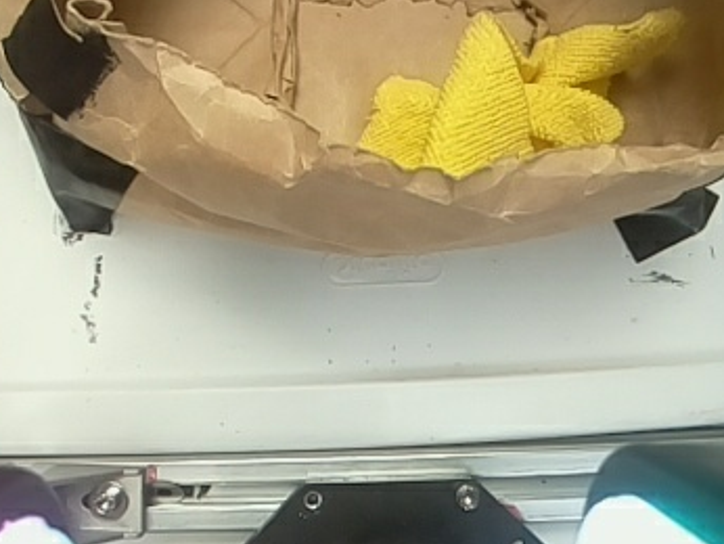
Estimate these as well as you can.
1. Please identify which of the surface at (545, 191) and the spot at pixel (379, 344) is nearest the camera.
surface at (545, 191)
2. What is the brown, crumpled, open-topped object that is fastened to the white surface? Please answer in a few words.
A brown paper bag
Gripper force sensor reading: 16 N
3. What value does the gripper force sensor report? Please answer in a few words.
16 N
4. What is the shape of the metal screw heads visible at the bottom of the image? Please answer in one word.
Round
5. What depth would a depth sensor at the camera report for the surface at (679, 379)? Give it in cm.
28.6
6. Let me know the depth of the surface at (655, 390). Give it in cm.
28.5
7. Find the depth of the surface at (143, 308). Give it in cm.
27.8
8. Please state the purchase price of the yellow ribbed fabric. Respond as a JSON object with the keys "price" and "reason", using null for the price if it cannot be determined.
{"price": null, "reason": "The purchase price cannot be determined from the photo."}
